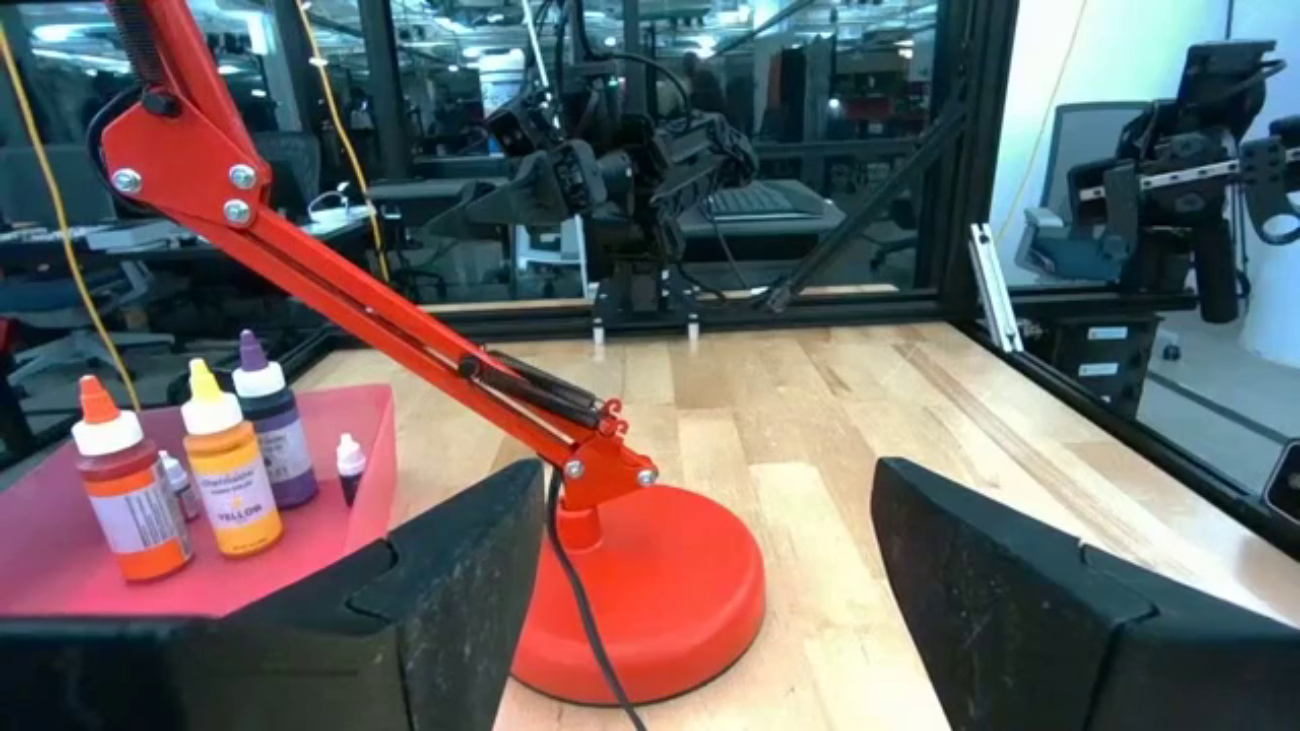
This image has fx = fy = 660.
Operator: Camera distance of the pink tray? Give it in centimetres. Round it. Tell me briefly.
Robot: About 37 centimetres from the camera.
Operator: Camera distance of the orange yellow-tipped bottle at (232, 480)? Give it in centimetres. Round it. Tell me briefly.
Robot: About 36 centimetres from the camera.
Operator: Give the true size of the orange yellow-tipped bottle at (232, 480) along its longest axis. Give it in centimetres. Round it. Tell me briefly.
Robot: It comes to about 12 centimetres.
